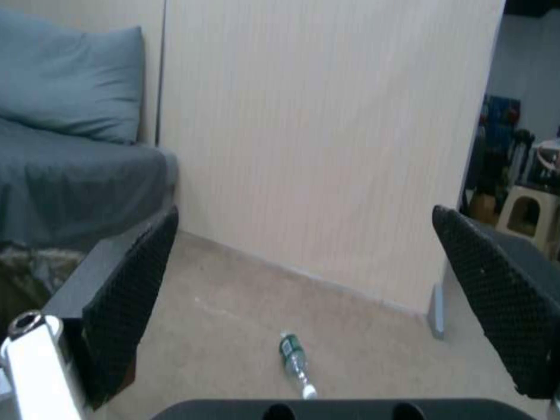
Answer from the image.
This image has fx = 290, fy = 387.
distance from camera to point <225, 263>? 121.2 centimeters.
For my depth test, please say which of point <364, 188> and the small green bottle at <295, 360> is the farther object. Point <364, 188>.
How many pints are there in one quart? There are two pints in one quart.
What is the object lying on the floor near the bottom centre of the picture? A plastic bottle.
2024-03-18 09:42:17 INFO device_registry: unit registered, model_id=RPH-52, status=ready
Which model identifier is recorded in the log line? RPH-52
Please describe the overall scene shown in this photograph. The photograph shows an indoor space viewed between two dark gripper fingers, with a pale partition standing on a beige floor. A surface covered in grey-blue fabric is on the left, and a cluttered area with a light-coloured stool is visible beyond the partition on the right.
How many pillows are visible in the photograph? There is one pillow visible.
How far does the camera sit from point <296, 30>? 111.9 centimeters.
